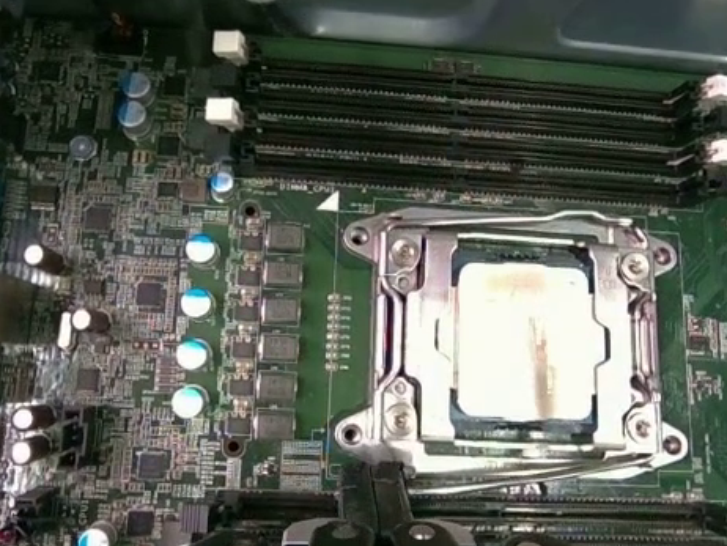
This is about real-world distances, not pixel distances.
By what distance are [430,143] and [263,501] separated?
11.2 cm

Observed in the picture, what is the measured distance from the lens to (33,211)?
17.2 cm

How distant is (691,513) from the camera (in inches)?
7.17

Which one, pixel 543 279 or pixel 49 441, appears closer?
pixel 49 441

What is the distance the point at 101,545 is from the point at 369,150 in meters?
0.13

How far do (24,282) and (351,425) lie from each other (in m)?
0.10

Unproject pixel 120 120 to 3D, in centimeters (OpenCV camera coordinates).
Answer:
(-6.9, -4.3, 17.1)

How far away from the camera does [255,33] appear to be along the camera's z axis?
19.1cm

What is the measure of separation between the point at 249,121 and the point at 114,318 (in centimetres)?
6.7

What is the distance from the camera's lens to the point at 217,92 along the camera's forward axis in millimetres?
170

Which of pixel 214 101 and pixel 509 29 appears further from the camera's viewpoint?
pixel 509 29

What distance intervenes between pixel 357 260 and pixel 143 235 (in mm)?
62

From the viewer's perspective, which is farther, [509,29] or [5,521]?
[509,29]

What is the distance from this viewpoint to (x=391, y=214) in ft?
0.61

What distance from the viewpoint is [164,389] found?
170 millimetres

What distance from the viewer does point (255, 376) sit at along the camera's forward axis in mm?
172

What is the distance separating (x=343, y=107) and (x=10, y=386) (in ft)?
0.40

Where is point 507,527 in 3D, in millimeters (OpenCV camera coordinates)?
(39, 70, 175)

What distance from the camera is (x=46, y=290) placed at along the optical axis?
0.556ft

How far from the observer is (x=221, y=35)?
169 mm

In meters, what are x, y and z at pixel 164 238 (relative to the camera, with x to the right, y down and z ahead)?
(-0.057, -0.010, 0.176)
